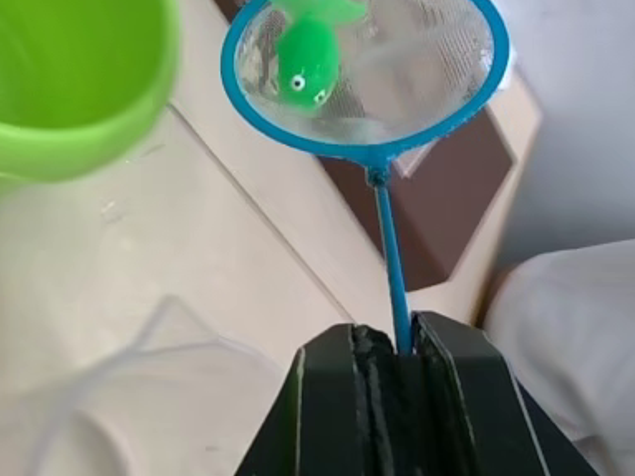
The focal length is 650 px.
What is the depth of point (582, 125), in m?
0.653
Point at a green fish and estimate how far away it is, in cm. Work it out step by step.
Position in the image: (307, 48)
Endpoints: (283, 31), (365, 9)
Size in pixels = sqrt((365 - 283)**2 + (31 - 9)**2) = 85 px
Physical size ~ 2.2 cm
Distance from the camera = focal length * physical size / size in pixels = 650 * 2.2 / 85 = 16.8 cm
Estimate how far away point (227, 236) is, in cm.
32.6
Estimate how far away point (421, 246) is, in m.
0.395
